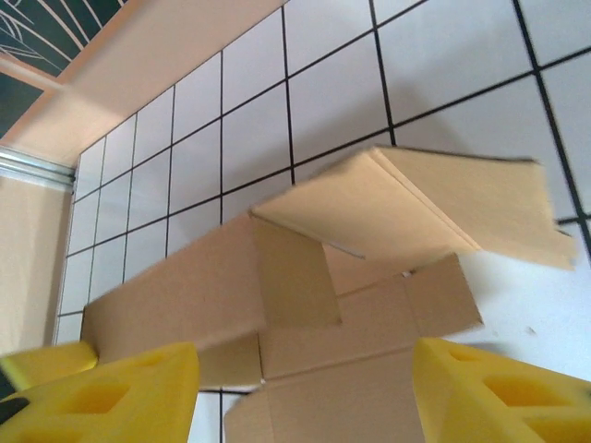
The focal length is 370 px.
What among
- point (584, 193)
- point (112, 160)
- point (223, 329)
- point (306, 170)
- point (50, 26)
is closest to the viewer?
point (223, 329)

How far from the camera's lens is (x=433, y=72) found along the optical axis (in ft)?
0.904

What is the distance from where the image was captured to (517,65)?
0.240m

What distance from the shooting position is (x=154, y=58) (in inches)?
18.54

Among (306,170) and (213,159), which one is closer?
(306,170)

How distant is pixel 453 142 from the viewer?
0.256 meters

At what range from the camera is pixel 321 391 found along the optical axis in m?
0.278

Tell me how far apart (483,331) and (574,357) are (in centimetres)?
4.5

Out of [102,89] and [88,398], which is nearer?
[88,398]

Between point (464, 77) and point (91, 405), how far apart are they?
28.6cm

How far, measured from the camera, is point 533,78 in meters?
0.232

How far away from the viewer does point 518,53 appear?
24.0 cm

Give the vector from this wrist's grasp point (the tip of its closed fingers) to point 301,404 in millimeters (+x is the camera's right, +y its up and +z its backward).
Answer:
(3, -107, -193)

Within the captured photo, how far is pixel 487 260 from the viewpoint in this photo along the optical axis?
227 millimetres

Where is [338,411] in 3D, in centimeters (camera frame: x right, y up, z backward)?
(3.2, -13.6, -26.6)

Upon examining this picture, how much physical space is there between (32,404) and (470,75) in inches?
11.56

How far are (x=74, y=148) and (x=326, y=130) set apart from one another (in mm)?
556

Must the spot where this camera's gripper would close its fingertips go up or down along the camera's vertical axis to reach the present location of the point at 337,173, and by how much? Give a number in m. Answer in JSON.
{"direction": "up", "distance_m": 0.053}

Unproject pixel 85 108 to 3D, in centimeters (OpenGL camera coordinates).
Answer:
(-32.6, 18.2, -56.2)

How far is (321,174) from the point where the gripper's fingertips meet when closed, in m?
0.067

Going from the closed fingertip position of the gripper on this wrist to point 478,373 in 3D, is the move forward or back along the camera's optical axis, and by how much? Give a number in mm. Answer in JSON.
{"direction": "back", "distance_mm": 23}

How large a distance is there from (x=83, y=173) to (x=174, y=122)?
0.279 metres

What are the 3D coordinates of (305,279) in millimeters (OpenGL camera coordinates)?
(4, -24, -163)

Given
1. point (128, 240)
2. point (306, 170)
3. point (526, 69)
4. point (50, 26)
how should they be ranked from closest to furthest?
point (526, 69) → point (306, 170) → point (50, 26) → point (128, 240)

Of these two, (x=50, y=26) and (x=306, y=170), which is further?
(x=50, y=26)

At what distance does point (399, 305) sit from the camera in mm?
255

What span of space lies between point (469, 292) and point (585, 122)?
4.70 inches
